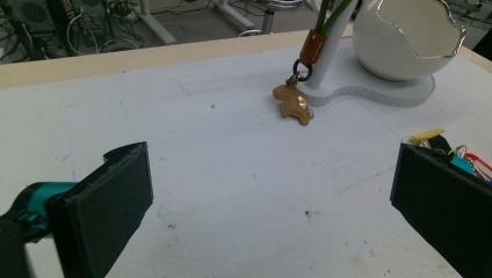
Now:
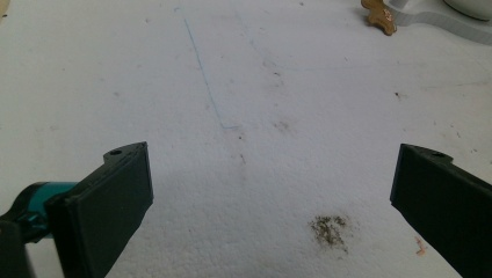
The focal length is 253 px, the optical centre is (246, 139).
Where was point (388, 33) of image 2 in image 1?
[303, 122]
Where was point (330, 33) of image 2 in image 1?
[240, 141]
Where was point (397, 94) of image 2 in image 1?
[307, 212]
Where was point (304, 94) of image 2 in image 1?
[200, 247]
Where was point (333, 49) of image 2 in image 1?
[241, 165]
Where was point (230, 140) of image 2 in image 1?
out of view
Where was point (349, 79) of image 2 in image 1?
[255, 206]
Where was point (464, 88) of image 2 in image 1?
[381, 179]
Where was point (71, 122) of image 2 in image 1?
out of view
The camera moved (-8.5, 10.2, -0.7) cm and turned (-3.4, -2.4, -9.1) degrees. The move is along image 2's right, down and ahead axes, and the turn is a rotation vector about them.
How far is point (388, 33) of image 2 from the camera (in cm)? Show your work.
In image 1: (303, 122)
Lens distortion: small
Without the rotation = (303, 122) rotated by (3.4, 2.4, 9.1) degrees = (318, 117)
Parallax in y = 117 - 33 = 84 px
Pixels from centre = 117 - 139 = -22 px
Depth = (focal length * move down - pixels from centre * move ahead) / parallax = (253 * 10.2 - (-22) * (-0.7)) / 84 = (2580.6 - 15.4) / 84 = 2565.2 / 84 = 30.5 cm
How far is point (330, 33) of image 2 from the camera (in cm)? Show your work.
In image 1: (240, 141)
Lens distortion: small
Without the rotation = (240, 141) rotated by (3.4, 2.4, 9.1) degrees = (252, 126)
Parallax in y = 126 - 33 = 93 px
Pixels from centre = 126 - 139 = -13 px
Depth = (focal length * move down - pixels from centre * move ahead) / parallax = (253 * 10.2 - (-13) * (-0.7)) / 93 = (2580.6 - 9.1) / 93 = 2571.5 / 93 = 27.7 cm
